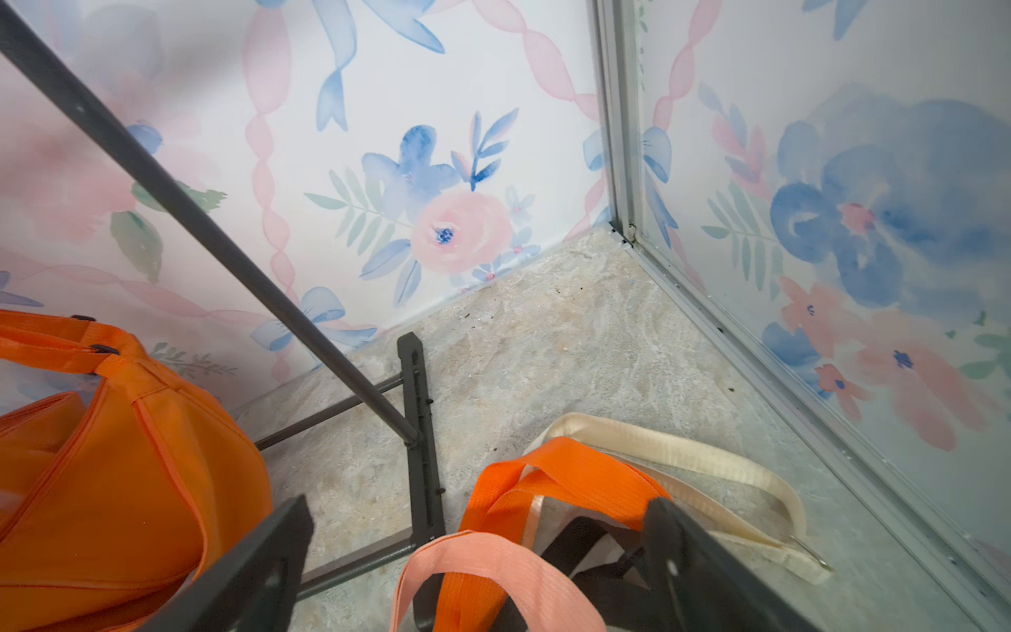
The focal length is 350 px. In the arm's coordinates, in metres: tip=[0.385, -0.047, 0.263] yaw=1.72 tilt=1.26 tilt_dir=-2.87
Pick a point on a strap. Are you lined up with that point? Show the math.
Strap: pixel (553, 604)
Spot straight below the gripper: (589, 613)
Offset right in the image ≈ -0.027 m
Offset up in the image ≈ 0.008 m
Image right, in the arm's axes = (cos(yaw), sin(yaw)) = (cos(1.72), sin(1.72)) = (-0.149, 0.989)
Image up, in the arm's axes = (-sin(yaw), cos(yaw)) = (-0.989, -0.149)
Move = offset right · image right + offset up · image up = -0.027 · (-0.149, 0.989) + 0.008 · (-0.989, -0.149) = (-0.004, -0.028) m
Target = tip + move = (0.385, -0.047) + (-0.004, -0.028) = (0.381, -0.075) m
Distance to move = √((-0.004)² + (-0.028)²) = 0.028 m
Lined up (within 0.02 m)? 0.028 ≥ 0.02, so no
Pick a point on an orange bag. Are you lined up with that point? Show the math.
Orange bag: pixel (135, 483)
Spot straight below the gripper: (589, 613)
Offset right in the image ≈ -0.412 m
Offset up in the image ≈ 0.098 m
Image right, in the arm's axes = (cos(yaw), sin(yaw)) = (cos(1.72), sin(1.72)) = (-0.149, 0.989)
Image up, in the arm's axes = (-sin(yaw), cos(yaw)) = (-0.989, -0.149)
Move = offset right · image right + offset up · image up = -0.412 · (-0.149, 0.989) + 0.098 · (-0.989, -0.149) = (-0.036, -0.422) m
Target = tip + move = (0.385, -0.047) + (-0.036, -0.422) = (0.349, -0.469) m
Distance to move = √((-0.036)² + (-0.422)²) = 0.424 m
Lined up (within 0.02 m)? 0.424 ≥ 0.02, so no
